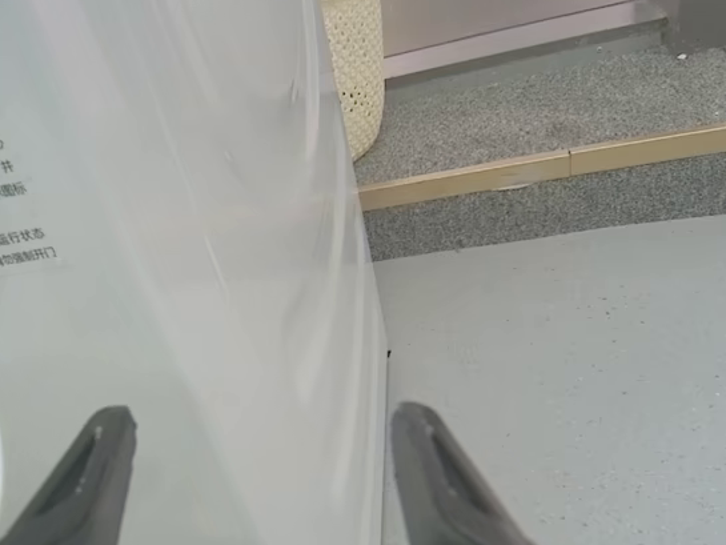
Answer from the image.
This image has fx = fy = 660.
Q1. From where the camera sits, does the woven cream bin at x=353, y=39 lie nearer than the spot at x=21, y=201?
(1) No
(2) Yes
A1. (1) No

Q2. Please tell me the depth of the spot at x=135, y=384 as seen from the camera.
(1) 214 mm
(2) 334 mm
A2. (1) 214 mm

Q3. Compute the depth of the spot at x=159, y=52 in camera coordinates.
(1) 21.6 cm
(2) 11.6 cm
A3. (1) 21.6 cm

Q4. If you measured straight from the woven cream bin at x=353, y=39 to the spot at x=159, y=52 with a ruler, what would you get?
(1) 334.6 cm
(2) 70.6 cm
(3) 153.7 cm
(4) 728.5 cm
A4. (2) 70.6 cm

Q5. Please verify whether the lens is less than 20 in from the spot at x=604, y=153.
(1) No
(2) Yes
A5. (1) No

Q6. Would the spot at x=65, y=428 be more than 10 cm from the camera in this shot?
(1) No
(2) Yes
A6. (2) Yes

